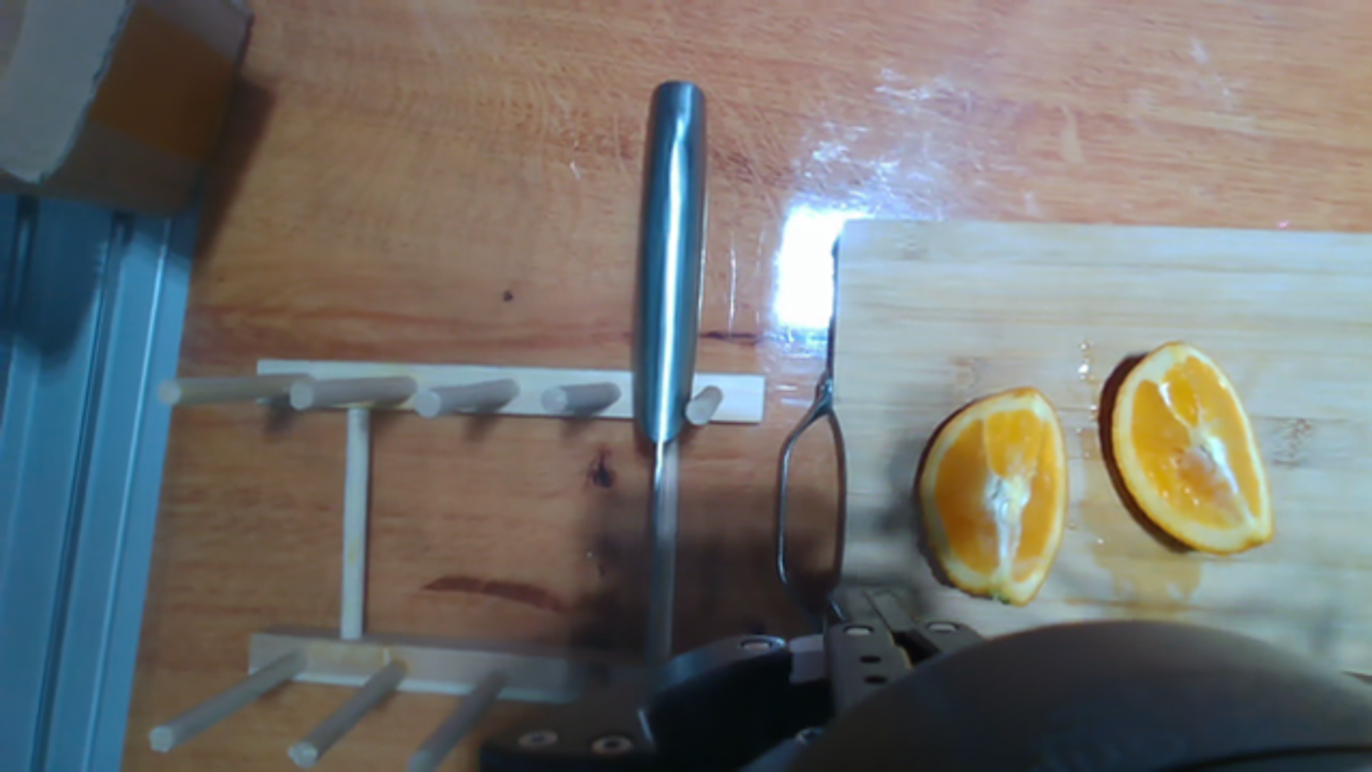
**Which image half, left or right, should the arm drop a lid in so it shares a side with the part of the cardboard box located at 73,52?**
left

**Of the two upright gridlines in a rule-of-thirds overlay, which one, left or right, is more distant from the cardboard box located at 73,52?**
right

